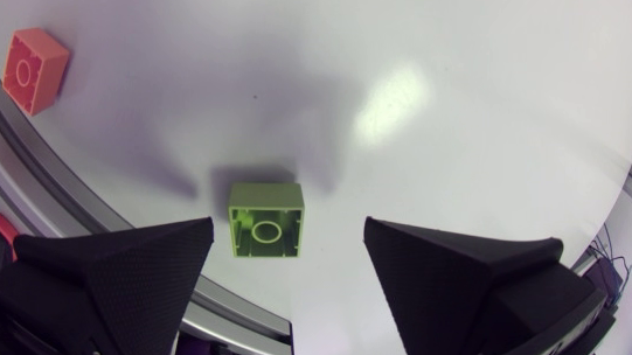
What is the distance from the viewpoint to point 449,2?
9.2 centimetres

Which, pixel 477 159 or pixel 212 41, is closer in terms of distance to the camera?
pixel 212 41

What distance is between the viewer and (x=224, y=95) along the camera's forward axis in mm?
102

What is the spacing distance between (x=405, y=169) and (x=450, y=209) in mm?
53

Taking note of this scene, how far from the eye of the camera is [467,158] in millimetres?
139

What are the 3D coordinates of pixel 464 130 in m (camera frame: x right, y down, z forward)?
(0.082, -0.024, 0.129)

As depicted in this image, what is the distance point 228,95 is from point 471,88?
12.0cm

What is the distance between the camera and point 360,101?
11.2 centimetres

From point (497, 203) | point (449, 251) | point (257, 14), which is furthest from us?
point (497, 203)

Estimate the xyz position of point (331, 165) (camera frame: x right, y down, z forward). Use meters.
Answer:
(0.007, -0.006, 0.127)

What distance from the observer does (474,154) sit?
0.455ft

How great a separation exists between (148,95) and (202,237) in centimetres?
6.6

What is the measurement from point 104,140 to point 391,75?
5.60 inches

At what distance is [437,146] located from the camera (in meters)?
0.131

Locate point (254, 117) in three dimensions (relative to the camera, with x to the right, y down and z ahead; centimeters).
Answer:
(-2.6, -2.6, 10.9)

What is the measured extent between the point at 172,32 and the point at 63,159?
0.102m

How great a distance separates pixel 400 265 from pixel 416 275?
10 millimetres

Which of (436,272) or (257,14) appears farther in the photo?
(257,14)

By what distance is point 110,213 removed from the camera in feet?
0.392

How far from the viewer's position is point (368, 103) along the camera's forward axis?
0.113 metres

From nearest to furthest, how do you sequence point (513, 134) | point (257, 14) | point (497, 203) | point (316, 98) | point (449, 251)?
point (449, 251) → point (257, 14) → point (316, 98) → point (513, 134) → point (497, 203)

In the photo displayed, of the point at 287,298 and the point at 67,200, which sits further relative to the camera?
the point at 287,298

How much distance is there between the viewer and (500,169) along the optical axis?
5.89 inches
